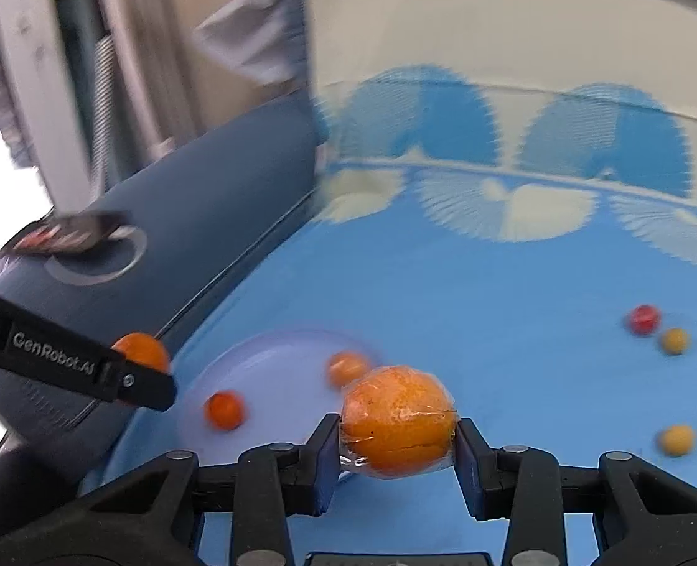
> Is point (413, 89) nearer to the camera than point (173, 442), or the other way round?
point (173, 442)
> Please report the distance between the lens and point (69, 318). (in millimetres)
about 381 millimetres
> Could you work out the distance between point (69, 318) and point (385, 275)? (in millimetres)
about 362 millimetres
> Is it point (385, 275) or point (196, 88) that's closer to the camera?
point (385, 275)
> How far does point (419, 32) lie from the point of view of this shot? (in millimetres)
about 640 millimetres
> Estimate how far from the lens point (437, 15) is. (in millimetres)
about 617 millimetres
